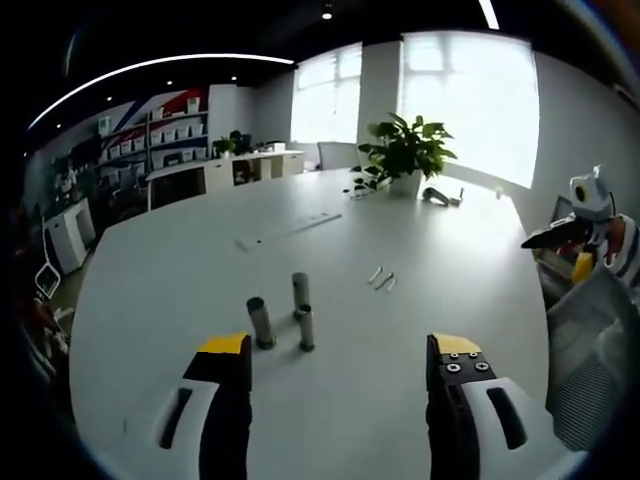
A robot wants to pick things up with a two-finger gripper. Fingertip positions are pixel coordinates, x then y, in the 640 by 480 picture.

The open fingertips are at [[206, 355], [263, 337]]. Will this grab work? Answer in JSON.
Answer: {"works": false, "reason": "slips"}

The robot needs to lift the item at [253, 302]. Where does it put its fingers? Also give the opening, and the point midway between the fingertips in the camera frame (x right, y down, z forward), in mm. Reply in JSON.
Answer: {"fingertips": [[243, 320], [279, 326]], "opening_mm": 41, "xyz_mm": [-80, 84, 206]}

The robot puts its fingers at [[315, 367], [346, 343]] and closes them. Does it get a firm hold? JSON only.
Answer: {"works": false, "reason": "misses"}

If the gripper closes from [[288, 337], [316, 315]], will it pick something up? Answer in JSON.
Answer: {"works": true}

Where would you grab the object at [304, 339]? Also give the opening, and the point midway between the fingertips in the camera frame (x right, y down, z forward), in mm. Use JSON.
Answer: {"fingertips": [[296, 338], [314, 318]], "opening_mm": 34, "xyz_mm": [-32, 87, 208]}

